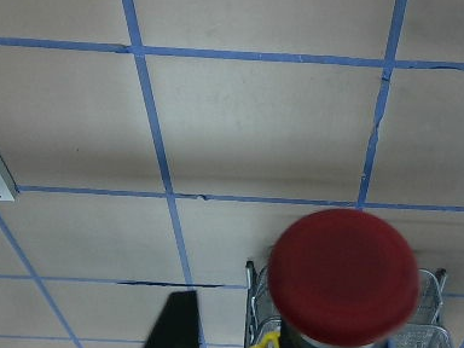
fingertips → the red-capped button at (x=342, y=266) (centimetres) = 1.9
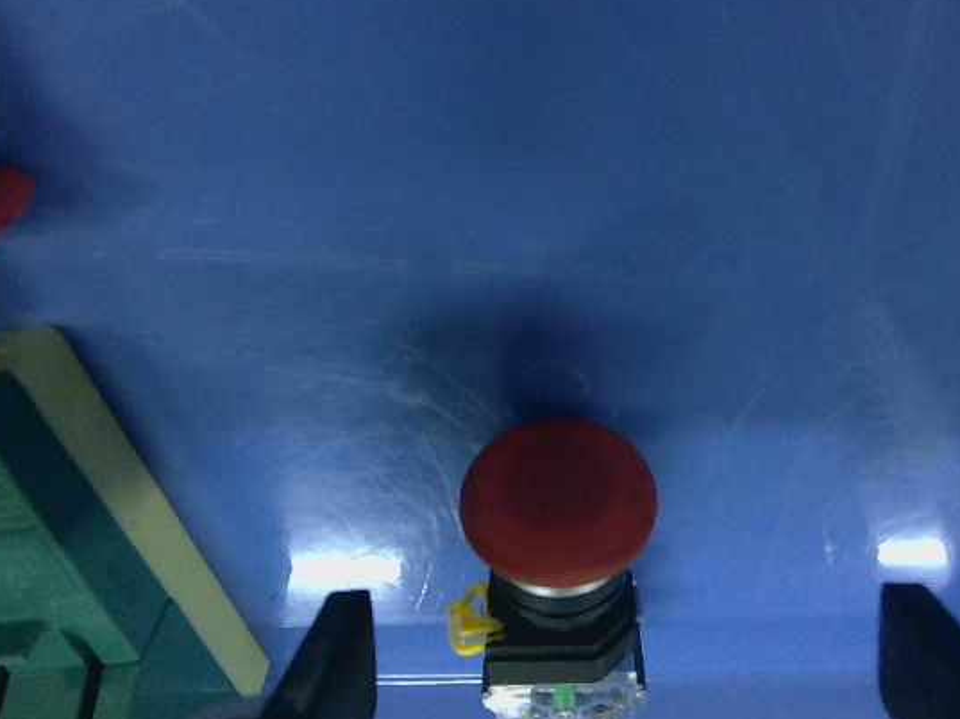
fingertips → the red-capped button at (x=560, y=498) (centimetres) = 2.4
